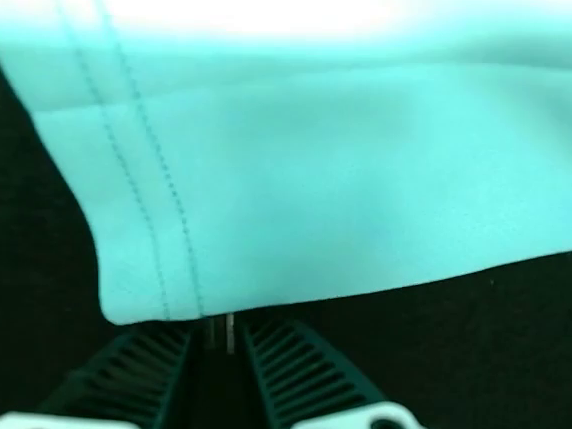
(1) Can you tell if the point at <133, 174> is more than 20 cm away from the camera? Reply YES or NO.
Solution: NO
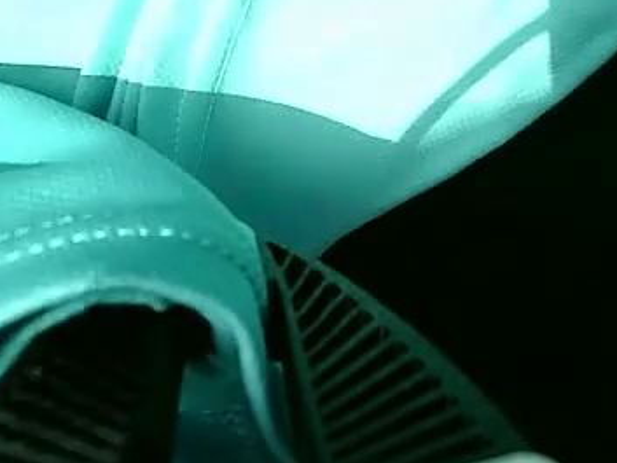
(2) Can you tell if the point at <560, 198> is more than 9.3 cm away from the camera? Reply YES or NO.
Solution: YES
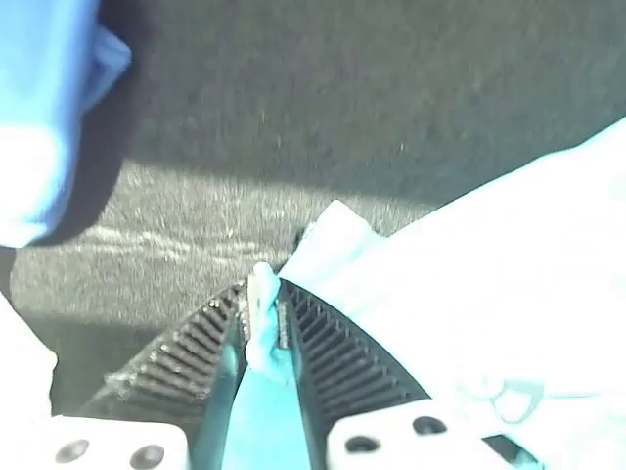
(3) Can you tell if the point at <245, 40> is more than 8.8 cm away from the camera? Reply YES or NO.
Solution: YES
